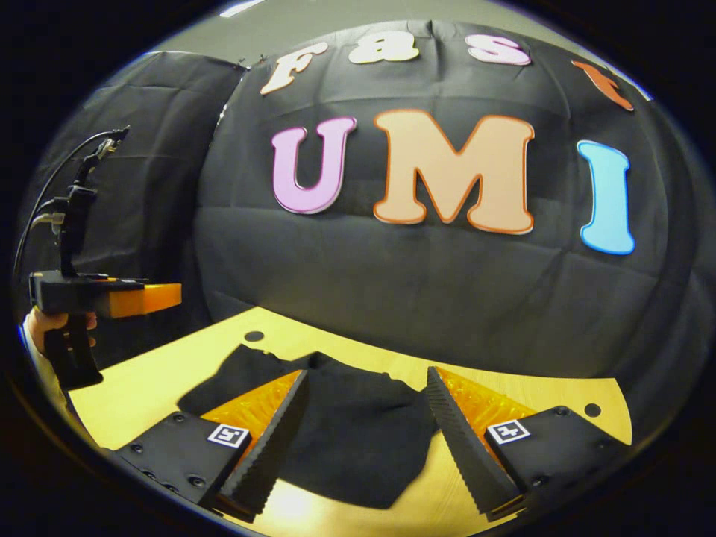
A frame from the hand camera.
Q: Figure out the depth difference between the spot at (205, 178) and the closer spot at (361, 385)
A: 41.1 cm
Q: How far off is the garment near (355, 432) from the spot at (361, 385)?
A: 11.1 cm
Q: Can you tell how far the garment near (355, 432) is from the camera?
A: 27.4 cm
Q: What's the distance from my viewpoint to the spot at (476, 363)?
A: 49.3 cm
Q: How far is the spot at (216, 299) to the spot at (476, 363)?
A: 92.2 cm
Q: Tell me how far into the scene the spot at (216, 299) sits, measured from the camera.
A: 84.6 cm
